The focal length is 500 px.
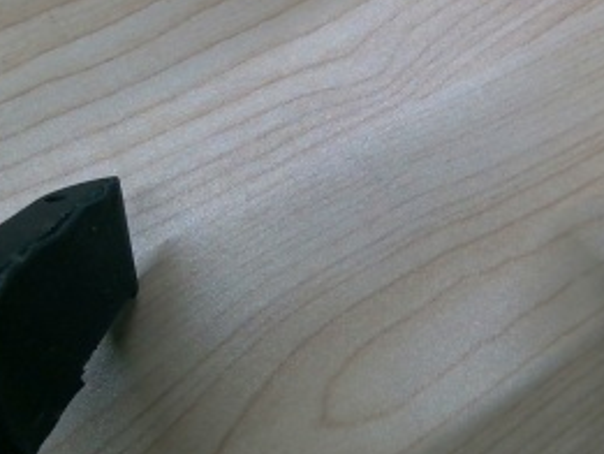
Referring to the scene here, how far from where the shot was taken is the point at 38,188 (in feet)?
0.36

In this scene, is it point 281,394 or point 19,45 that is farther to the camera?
point 19,45

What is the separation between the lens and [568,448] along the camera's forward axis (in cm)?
8.6

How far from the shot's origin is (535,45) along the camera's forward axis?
11.5cm

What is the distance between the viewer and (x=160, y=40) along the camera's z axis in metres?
0.12

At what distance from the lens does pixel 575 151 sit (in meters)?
0.10

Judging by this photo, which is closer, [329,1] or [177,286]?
[177,286]

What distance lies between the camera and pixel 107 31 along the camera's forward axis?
124 mm

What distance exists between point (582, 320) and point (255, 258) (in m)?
0.07

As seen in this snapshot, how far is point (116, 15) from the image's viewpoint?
12.5 cm

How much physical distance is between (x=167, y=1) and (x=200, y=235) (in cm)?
6.3

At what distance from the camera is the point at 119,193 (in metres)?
0.09

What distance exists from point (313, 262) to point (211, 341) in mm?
24

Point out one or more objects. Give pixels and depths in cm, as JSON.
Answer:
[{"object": "wooden bench", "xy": [341, 105], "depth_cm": 11.3}]

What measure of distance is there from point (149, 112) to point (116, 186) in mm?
35

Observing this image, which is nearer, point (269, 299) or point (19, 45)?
point (269, 299)

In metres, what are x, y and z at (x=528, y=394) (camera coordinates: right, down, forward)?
(0.041, 0.031, 0.089)

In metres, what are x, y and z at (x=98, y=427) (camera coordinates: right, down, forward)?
(-0.036, 0.036, 0.094)
